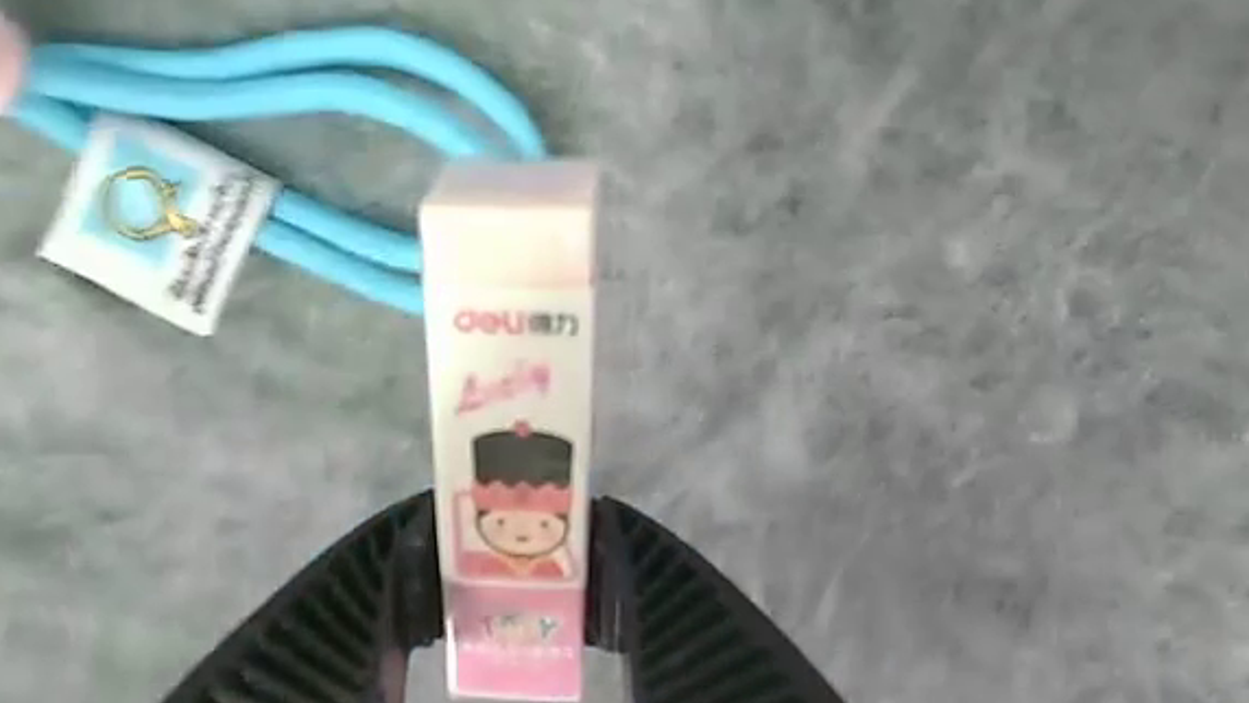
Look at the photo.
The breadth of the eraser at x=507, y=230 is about two centimetres.
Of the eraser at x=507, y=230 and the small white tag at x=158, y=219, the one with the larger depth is the small white tag.
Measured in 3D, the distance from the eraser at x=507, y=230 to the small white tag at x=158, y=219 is nine centimetres.
